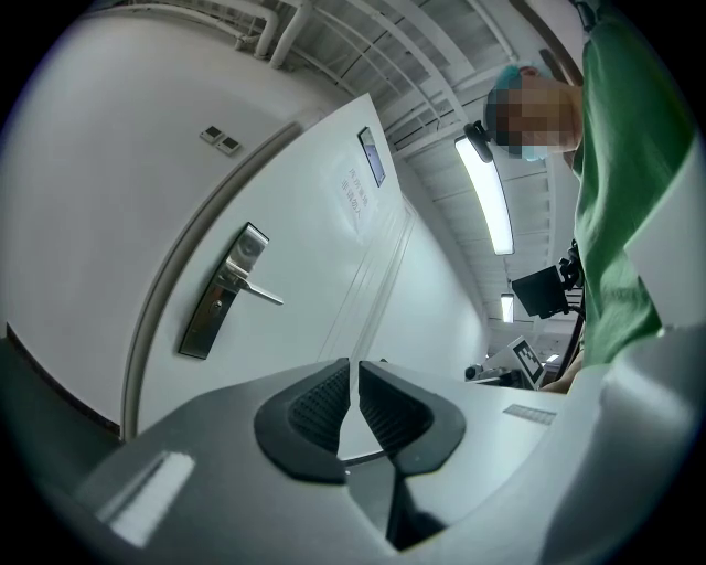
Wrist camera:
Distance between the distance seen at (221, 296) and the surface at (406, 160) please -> 66.4 inches
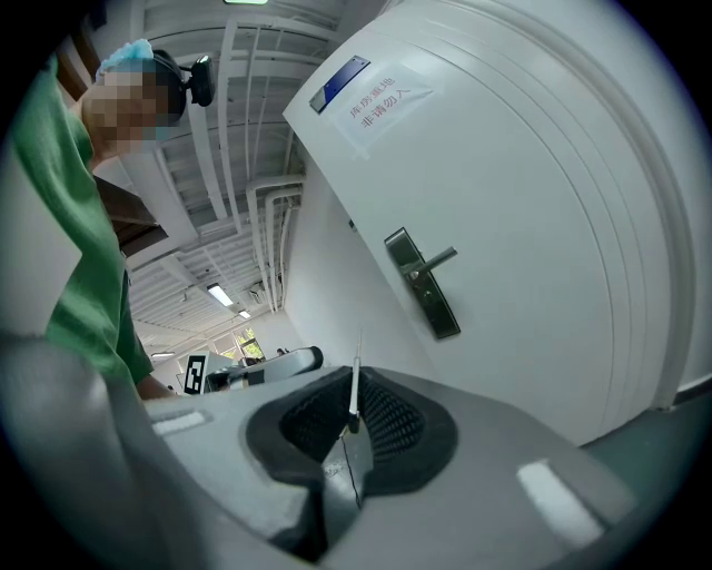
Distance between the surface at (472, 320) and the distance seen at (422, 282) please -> 6.8 inches
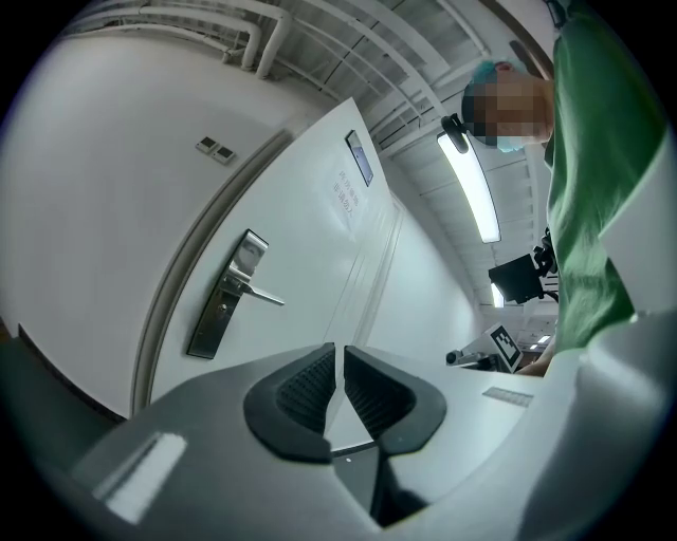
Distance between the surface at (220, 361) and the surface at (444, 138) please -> 59.6 inches
